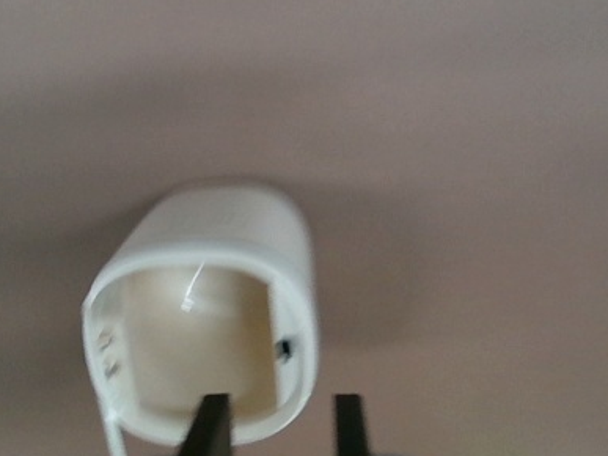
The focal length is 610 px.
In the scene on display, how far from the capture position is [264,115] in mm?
430

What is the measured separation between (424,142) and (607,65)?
0.136 metres

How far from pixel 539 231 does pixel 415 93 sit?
5.85 inches

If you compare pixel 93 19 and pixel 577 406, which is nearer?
pixel 93 19

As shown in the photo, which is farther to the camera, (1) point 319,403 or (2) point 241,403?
(1) point 319,403

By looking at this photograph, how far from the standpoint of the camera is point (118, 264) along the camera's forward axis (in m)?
0.343

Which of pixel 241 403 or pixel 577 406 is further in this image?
pixel 577 406

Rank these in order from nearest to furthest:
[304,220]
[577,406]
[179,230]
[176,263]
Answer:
1. [176,263]
2. [179,230]
3. [304,220]
4. [577,406]

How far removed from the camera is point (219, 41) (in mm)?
410

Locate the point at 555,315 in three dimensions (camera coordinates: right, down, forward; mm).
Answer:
(207, 72, 492)

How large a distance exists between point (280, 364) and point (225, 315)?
0.117m

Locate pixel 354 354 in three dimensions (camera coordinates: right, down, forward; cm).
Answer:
(4.3, 10.6, 51.3)

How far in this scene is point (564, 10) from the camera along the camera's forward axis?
394mm

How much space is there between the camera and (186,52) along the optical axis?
0.414 m

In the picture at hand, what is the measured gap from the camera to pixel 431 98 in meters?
0.422

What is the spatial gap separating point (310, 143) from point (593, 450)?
38.8 centimetres

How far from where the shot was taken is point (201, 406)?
14.6cm

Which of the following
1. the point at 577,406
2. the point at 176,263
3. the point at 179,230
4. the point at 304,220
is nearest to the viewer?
the point at 176,263

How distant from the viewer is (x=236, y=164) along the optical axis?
1.464ft

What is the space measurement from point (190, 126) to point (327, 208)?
0.384 ft

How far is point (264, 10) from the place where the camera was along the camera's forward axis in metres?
0.401

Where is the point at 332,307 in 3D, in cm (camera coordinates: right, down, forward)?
(2.3, 6.4, 49.5)

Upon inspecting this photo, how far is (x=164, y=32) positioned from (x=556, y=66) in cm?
27.2
